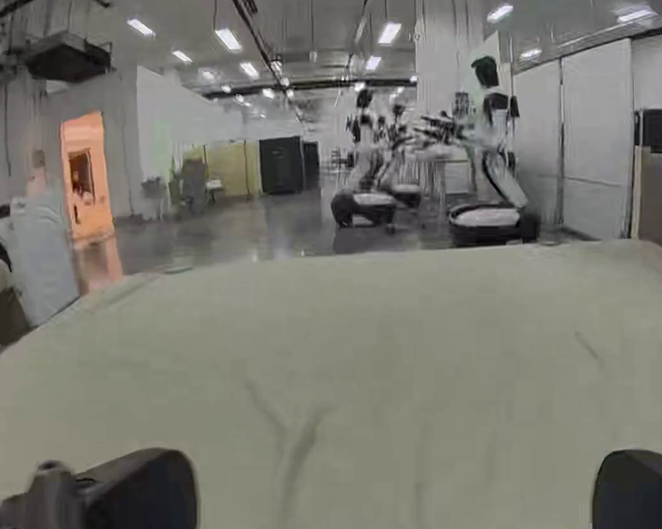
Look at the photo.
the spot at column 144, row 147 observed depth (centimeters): 629
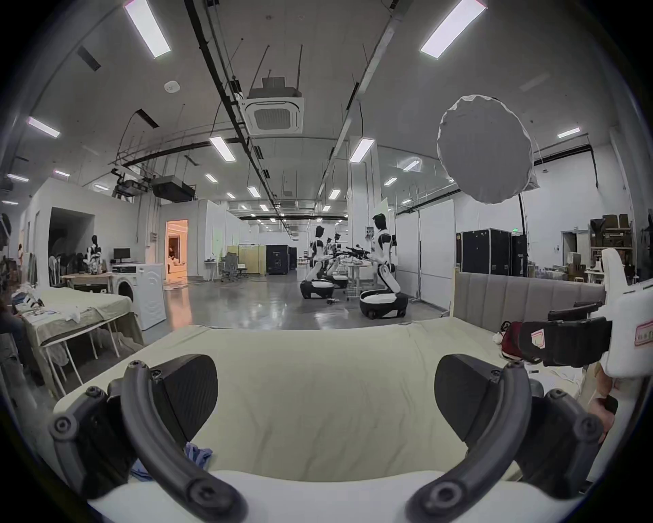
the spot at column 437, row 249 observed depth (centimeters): 294
